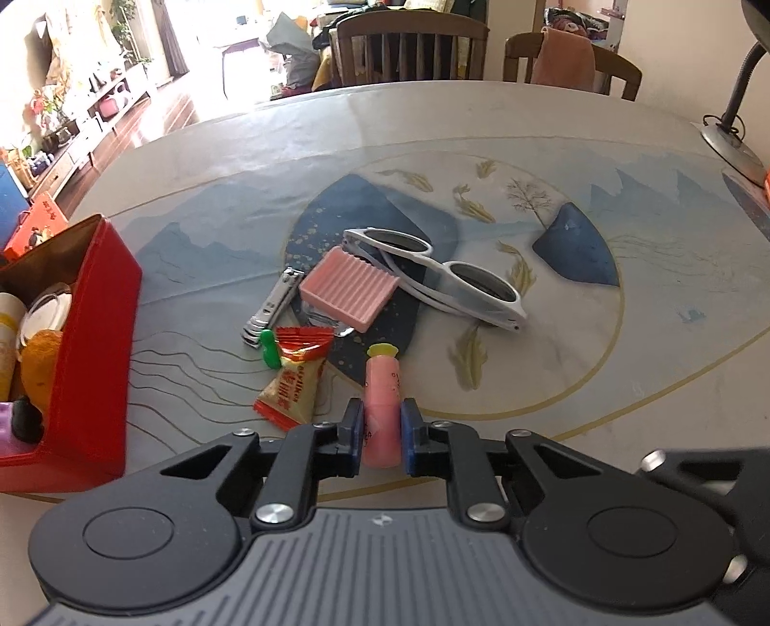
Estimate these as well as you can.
Moving the pink ridged block near (346, 288) toward the red box near (102, 283): is that a move to the left or to the right in this view? Left
Is a gripper opening of 10 centimetres too small to fit around the pink ridged block near (346, 288)? Answer yes or no. No
